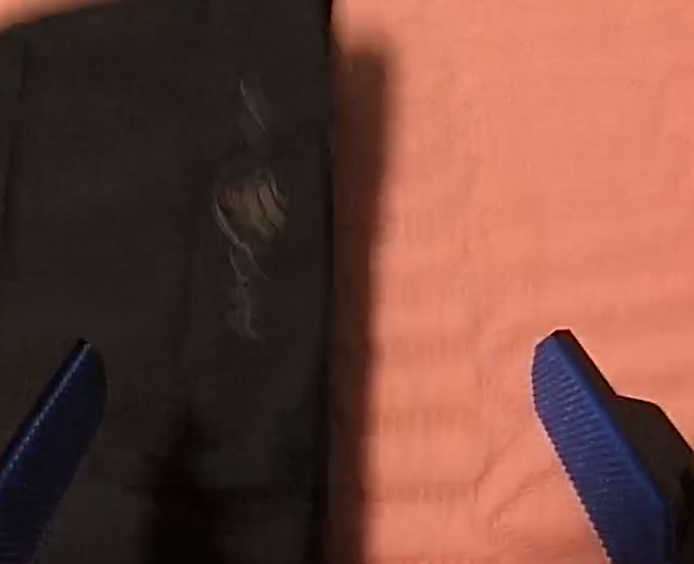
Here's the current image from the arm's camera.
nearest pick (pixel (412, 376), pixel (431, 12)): pixel (412, 376)
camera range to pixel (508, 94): 6 inches
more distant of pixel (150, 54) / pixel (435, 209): pixel (150, 54)
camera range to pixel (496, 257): 5 inches
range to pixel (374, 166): 6 inches
